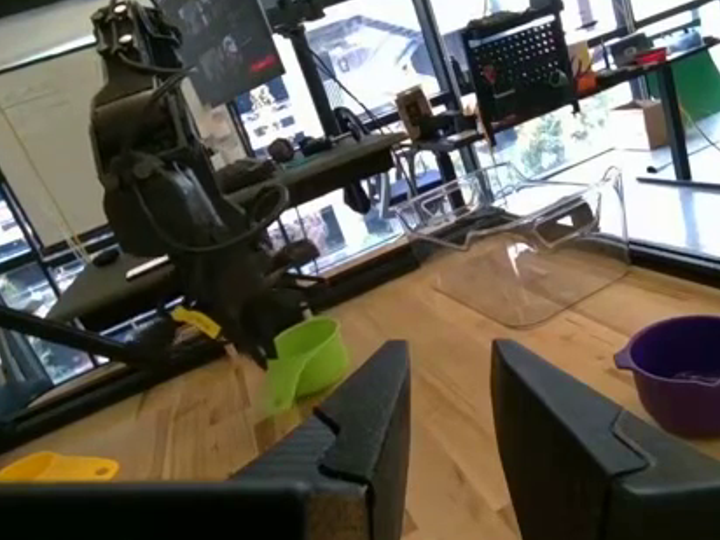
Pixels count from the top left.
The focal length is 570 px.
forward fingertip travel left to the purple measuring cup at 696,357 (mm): 226
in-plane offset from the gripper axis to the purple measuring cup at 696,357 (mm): 179 to the right, 129 down
